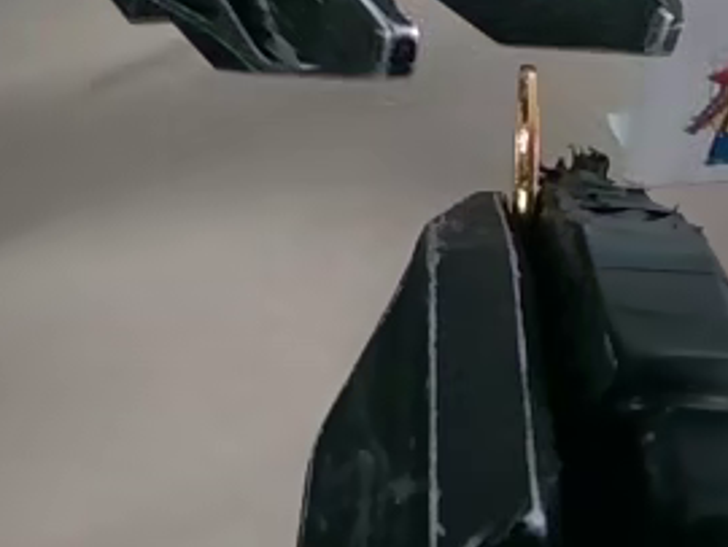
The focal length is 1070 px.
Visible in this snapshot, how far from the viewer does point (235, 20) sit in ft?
0.414

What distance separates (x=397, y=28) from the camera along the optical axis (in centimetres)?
10.7

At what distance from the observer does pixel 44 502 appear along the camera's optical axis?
0.261m

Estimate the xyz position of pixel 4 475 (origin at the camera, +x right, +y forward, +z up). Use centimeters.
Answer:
(-8.7, 26.7, -4.8)

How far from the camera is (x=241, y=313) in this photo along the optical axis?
0.290 meters

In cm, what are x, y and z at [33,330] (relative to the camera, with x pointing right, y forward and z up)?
(-8.9, 29.3, -1.4)

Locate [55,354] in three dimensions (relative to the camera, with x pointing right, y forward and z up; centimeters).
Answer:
(-8.1, 28.8, -2.0)

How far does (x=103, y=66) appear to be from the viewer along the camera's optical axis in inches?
14.22

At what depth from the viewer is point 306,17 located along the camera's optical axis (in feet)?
0.378

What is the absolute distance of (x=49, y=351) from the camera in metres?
0.288

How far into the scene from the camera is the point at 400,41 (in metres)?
0.108

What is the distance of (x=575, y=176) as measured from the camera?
9.3 centimetres
